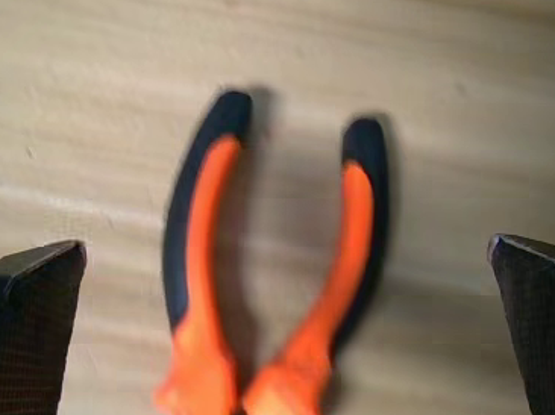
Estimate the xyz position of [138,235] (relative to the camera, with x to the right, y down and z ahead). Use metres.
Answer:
(-0.039, 0.008, 0.168)

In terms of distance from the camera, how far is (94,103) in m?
0.18

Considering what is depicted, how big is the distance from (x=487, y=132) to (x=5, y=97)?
0.14 meters

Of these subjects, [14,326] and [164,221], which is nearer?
[14,326]

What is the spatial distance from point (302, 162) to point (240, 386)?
0.07 m

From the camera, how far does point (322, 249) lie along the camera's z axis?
0.566ft

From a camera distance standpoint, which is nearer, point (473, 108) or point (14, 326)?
point (14, 326)

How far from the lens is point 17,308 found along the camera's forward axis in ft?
0.24

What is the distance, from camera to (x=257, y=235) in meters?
0.17

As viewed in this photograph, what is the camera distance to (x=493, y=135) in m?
0.18

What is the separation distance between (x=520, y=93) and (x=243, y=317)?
0.348 ft

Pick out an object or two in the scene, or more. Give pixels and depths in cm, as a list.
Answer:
- orange-and-black pliers (288, 394): 15.1 cm

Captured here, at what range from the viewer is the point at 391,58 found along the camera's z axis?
0.19 m

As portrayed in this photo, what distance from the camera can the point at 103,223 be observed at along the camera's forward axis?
16.8 cm

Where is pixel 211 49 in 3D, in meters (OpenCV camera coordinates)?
(-0.020, -0.049, 0.185)

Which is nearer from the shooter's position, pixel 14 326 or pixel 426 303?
pixel 14 326

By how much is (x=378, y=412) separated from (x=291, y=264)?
4.6 cm

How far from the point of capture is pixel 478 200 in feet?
0.57
